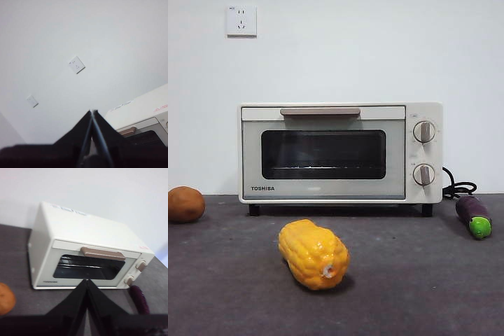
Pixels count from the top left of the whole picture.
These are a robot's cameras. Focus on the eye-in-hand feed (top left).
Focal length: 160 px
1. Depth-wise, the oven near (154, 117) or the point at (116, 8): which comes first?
The oven near (154, 117)
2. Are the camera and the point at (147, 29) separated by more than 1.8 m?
No
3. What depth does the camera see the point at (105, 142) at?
8.2 cm
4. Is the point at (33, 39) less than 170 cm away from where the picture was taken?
Yes
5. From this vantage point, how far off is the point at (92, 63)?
93.0 cm
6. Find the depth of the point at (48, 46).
101.7 cm
